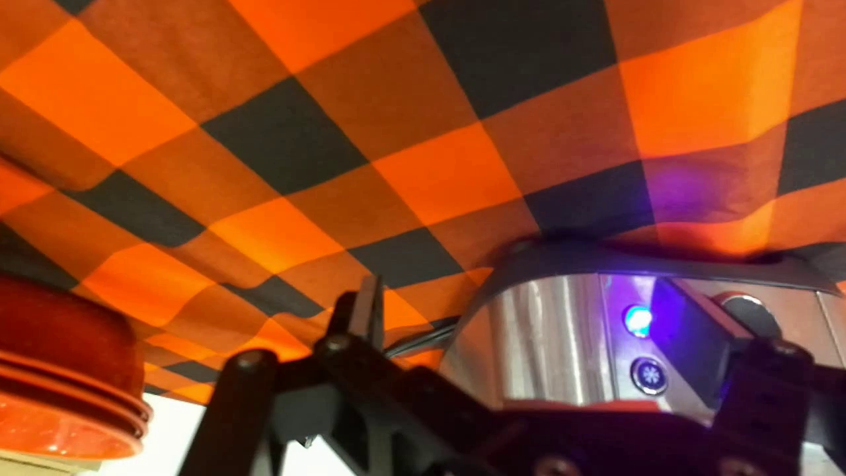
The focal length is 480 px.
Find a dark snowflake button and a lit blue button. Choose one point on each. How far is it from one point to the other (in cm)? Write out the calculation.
Dark snowflake button: at (650, 375), depth ~ 15.1 cm
Lit blue button: at (638, 320), depth ~ 15.8 cm
Gap across the image ~ 1.6 cm
Depth gap = 15.8 - 15.1 = 0.7 cm
Total distance = sqrt(gap across the image**2 + depth gap**2) = sqrt(1.6**2 + 0.7**2) = 1.7 cm
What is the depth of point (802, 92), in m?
0.128
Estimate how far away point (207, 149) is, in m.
0.155
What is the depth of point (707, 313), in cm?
13.2
